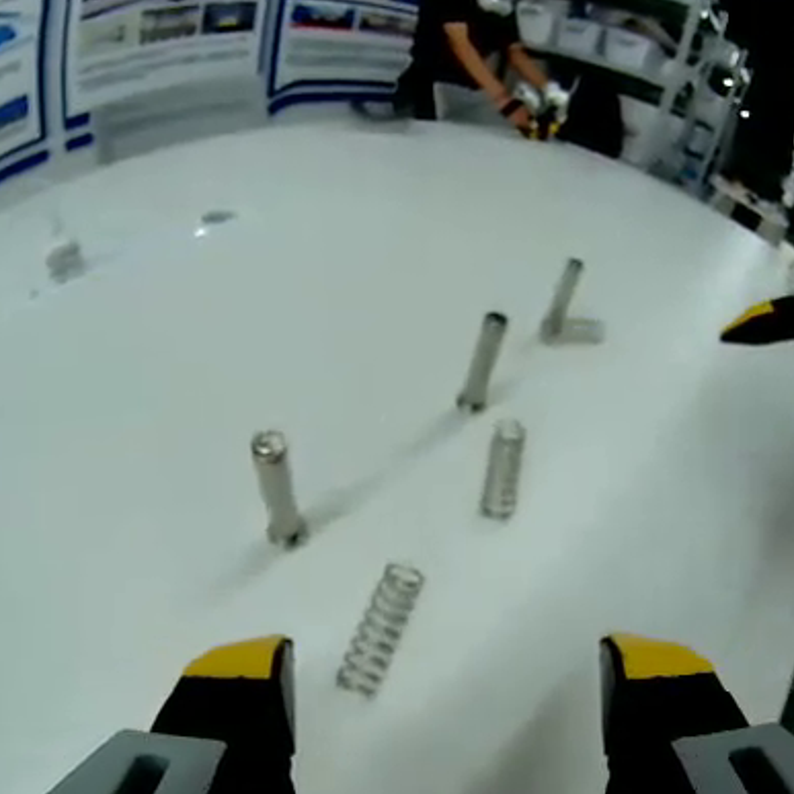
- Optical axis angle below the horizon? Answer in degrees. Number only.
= 43
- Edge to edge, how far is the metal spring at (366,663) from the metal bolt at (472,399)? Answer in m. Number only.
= 0.099
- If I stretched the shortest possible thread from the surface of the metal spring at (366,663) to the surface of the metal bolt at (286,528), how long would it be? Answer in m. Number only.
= 0.035
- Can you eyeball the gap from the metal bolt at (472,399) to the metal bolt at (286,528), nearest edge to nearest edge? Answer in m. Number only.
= 0.109
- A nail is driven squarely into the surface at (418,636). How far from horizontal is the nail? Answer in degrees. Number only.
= 90
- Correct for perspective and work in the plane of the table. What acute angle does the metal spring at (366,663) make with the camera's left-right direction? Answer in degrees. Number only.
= 67
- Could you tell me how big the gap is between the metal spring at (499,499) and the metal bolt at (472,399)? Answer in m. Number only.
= 0.018
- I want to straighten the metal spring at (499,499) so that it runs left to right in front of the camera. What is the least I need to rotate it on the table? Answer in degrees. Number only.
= 74
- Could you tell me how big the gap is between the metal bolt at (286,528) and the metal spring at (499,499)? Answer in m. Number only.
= 0.076
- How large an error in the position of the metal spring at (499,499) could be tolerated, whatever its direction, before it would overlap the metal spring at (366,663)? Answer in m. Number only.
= 0.042
